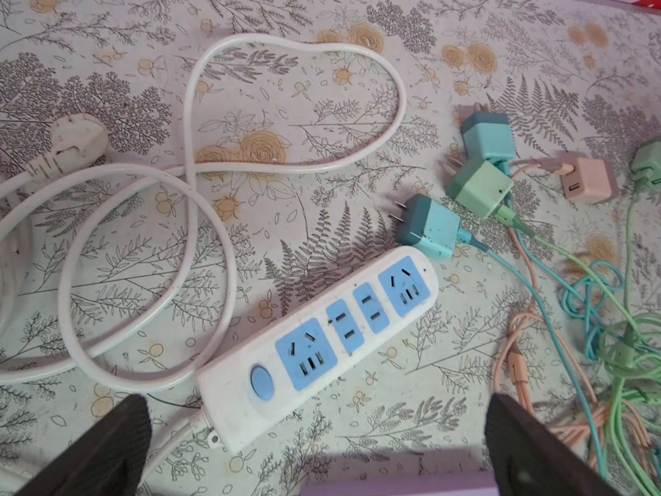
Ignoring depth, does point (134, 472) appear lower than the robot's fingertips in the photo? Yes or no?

Yes.

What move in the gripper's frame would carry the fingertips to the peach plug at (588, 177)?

In gripper coordinates, the offset from the fingertips to the peach plug at (588, 177) is 26.8 cm right, 4.7 cm down and 26.8 cm forward.

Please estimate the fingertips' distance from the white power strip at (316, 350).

The white power strip at (316, 350) is 15.0 cm away.

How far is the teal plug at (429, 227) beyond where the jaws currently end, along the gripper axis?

The teal plug at (429, 227) is 19.2 cm ahead.

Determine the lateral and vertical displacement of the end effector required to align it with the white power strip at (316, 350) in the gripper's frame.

The in-plane displacement from the gripper axis to the white power strip at (316, 350) amounts to 0.4 cm left and 10.2 cm down.

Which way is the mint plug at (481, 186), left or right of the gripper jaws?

My answer: right.

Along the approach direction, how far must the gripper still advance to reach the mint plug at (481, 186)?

Around 22.5 cm to go.

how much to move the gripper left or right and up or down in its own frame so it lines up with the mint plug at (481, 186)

To line the gripper up with the mint plug at (481, 186) in its own frame, it should move 14.1 cm right and 3.9 cm down.

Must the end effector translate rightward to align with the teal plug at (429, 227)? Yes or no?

Yes.

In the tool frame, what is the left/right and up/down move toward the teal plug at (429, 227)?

To center the teal plug at (429, 227) on the tool axis, the gripper moves 8.9 cm right and 5.9 cm down.

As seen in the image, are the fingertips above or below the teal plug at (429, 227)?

In the image, the fingertips are below the teal plug at (429, 227).

